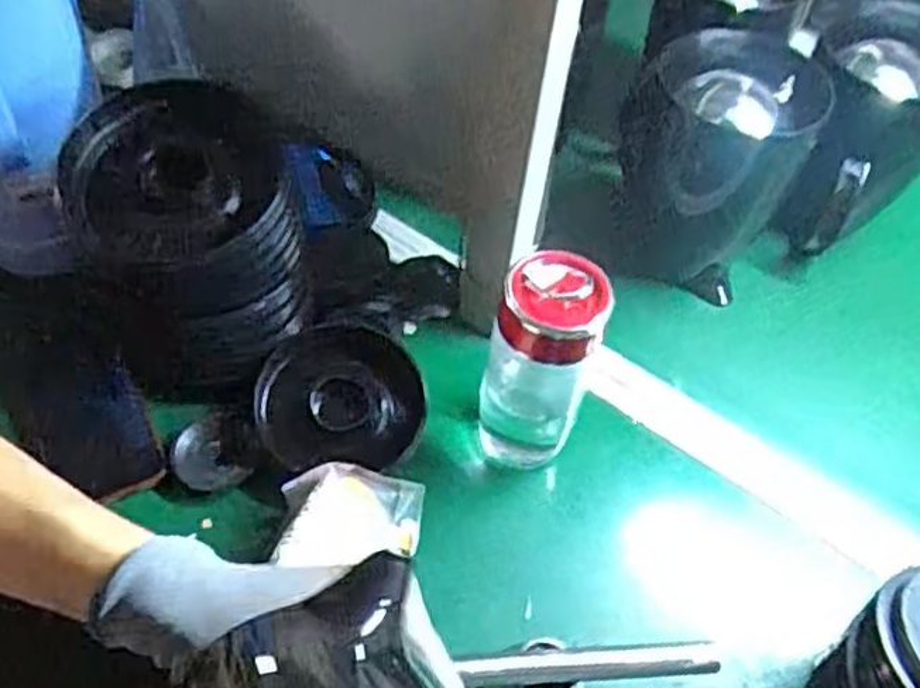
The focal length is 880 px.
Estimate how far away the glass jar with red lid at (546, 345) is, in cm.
60.0
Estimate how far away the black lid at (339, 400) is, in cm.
63.1
